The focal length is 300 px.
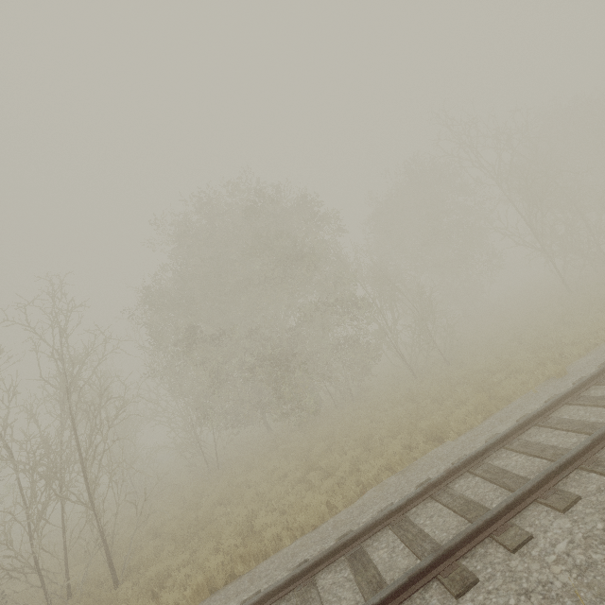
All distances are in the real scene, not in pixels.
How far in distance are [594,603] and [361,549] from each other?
3179 millimetres

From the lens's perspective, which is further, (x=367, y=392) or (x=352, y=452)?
(x=367, y=392)

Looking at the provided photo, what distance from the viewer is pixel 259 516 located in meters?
9.37

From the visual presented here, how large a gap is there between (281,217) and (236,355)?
32.2 feet

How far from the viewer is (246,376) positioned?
16.6 metres

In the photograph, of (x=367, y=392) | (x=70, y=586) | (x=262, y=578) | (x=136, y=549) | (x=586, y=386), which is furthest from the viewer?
(x=367, y=392)

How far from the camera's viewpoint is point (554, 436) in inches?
239

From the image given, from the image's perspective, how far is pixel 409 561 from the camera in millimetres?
4738

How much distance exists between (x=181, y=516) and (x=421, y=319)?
48.6 ft

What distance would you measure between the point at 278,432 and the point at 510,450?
15.1 metres

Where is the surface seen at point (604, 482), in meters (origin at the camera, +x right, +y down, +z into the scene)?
(4.49, 2.68, 4.50)

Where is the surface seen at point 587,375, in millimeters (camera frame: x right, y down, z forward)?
(6882, 1769, 7305)

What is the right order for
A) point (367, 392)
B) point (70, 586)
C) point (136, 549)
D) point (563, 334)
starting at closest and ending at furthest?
point (70, 586) → point (136, 549) → point (563, 334) → point (367, 392)

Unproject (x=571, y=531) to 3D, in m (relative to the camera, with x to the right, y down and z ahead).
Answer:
(3.58, 3.05, 4.03)

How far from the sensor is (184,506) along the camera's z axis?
13.7 m

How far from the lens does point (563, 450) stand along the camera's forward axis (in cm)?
547

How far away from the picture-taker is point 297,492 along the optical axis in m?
9.93

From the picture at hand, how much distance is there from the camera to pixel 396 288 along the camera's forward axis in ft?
59.2

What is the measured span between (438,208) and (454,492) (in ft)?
87.5

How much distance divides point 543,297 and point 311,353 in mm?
19321

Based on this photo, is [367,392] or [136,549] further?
[367,392]

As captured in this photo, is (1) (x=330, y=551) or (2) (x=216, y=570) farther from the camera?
(2) (x=216, y=570)

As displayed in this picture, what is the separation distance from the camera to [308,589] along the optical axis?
16.5ft
